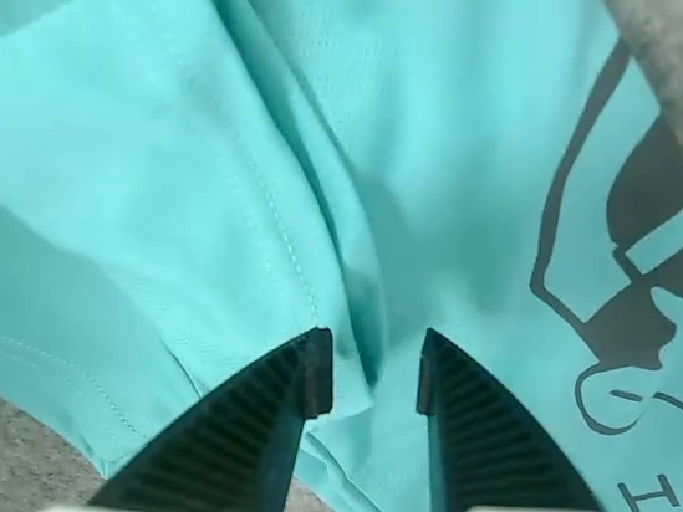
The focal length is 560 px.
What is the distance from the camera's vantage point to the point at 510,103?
0.121m

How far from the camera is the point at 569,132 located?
0.123 meters

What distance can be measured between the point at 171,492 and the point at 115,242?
0.082 meters

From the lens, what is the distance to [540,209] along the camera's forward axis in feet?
0.439

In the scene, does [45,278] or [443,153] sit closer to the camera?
[443,153]

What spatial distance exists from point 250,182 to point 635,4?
0.093 meters

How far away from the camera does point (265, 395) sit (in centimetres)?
10.7

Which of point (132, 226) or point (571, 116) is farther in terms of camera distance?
point (132, 226)

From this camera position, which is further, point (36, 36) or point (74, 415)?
point (74, 415)

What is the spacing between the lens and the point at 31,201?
14.6 centimetres

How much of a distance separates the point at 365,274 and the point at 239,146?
0.044m

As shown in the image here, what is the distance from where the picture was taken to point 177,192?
0.140m

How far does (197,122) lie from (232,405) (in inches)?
2.55

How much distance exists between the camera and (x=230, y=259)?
0.148 metres

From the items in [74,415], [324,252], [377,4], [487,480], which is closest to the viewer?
[487,480]

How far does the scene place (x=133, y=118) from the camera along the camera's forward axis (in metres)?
0.132

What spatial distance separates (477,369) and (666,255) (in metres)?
0.066

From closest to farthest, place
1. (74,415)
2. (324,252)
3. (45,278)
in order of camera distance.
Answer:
(324,252) → (45,278) → (74,415)

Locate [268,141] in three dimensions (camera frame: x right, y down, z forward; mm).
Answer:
(-17, -27, 130)

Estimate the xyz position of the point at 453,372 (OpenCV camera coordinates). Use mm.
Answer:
(23, 24, 113)

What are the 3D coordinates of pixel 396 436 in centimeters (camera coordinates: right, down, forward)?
(1.8, 6.0, 18.6)

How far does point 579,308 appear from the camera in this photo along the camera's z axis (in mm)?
148

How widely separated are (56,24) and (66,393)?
125 mm
